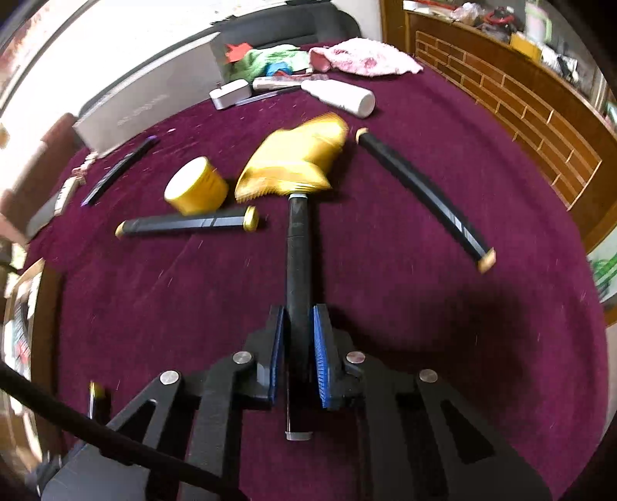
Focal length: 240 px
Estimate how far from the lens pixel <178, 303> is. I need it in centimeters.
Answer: 14.7 cm
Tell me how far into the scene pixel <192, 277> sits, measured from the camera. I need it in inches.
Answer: 6.1 in
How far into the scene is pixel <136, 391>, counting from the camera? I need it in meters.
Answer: 0.119 m
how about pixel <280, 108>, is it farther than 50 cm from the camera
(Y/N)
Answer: N
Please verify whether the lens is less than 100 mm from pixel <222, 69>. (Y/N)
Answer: N
